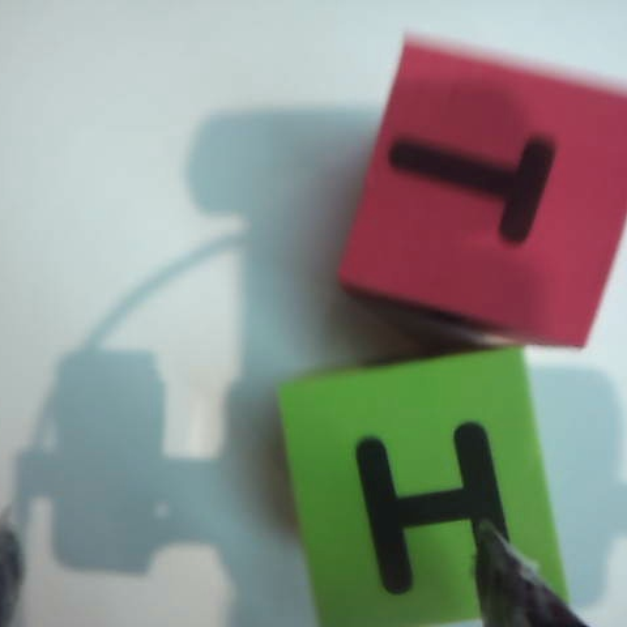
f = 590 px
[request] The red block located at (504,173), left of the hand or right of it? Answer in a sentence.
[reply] The lateral correction needed for the red block located at (504,173) is to the right.
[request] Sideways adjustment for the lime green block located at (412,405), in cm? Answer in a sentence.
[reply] Seen from the wrist camera, the lime green block located at (412,405) is offset from the fingertips by 3.1 centimeters to the right.
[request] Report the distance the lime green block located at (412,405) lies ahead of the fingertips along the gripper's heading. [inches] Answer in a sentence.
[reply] The axial distance from the jaws to the lime green block located at (412,405) is 1.2 inches.
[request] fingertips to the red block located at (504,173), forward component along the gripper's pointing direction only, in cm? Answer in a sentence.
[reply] The forward distance from the fingertips along the approach axis to the red block located at (504,173) is 5.2 centimeters.
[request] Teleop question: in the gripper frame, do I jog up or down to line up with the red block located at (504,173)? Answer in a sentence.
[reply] In the tool frame, pointing straight at the red block located at (504,173) requires the gripper to move up.
